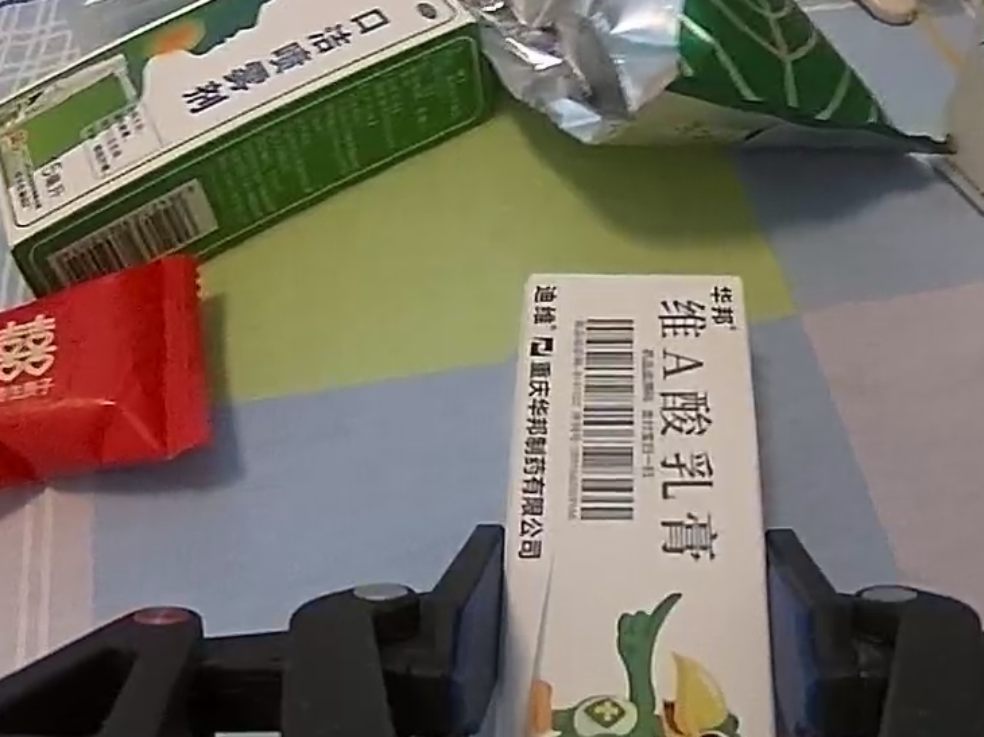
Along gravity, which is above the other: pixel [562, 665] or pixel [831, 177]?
pixel [562, 665]
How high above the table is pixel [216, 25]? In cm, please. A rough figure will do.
3 cm
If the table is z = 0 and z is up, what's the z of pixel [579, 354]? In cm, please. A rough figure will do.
3 cm
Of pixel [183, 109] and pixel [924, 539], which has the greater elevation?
pixel [183, 109]
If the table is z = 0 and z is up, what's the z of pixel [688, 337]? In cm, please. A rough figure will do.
3 cm
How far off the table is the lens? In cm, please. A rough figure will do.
17 cm
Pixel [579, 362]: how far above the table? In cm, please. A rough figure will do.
3 cm
